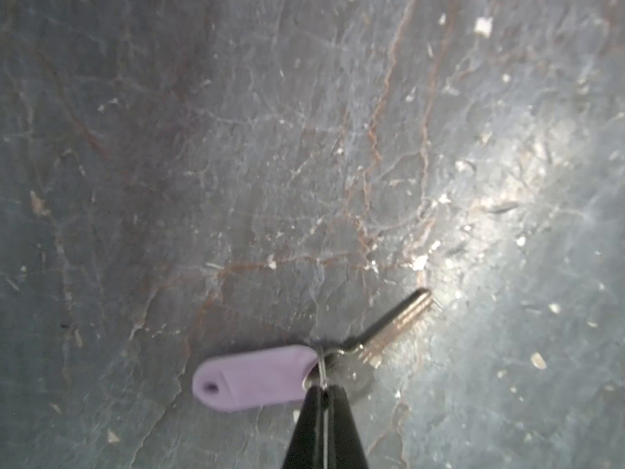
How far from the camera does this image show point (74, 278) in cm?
10.8

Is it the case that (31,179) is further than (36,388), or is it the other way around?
(36,388)

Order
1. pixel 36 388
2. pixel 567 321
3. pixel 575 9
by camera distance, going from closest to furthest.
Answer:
pixel 575 9 → pixel 567 321 → pixel 36 388

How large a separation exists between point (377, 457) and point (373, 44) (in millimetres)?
135

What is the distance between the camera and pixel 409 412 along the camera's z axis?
0.110m

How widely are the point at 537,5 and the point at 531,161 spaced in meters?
0.038

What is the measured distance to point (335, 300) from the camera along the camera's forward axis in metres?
0.102

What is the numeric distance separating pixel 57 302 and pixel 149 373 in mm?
40

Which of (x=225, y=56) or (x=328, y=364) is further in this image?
(x=328, y=364)

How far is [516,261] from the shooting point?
93mm

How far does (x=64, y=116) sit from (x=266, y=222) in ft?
0.223

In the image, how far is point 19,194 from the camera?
102 mm

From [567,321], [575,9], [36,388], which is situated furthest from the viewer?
[36,388]

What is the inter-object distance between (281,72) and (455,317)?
9.1cm

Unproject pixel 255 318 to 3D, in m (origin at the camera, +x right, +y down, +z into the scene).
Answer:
(-0.020, 0.027, 0.106)

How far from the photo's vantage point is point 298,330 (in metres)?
0.105

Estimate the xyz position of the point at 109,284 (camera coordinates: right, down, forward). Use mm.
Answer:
(-70, 16, 107)

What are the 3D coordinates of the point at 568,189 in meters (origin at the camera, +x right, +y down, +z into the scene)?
(0.077, -0.013, 0.087)

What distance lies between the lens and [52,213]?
0.336 feet

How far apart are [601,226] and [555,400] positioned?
0.060 m

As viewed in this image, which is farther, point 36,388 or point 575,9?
point 36,388

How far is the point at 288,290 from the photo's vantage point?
10.2cm

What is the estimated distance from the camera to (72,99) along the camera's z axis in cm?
9.3
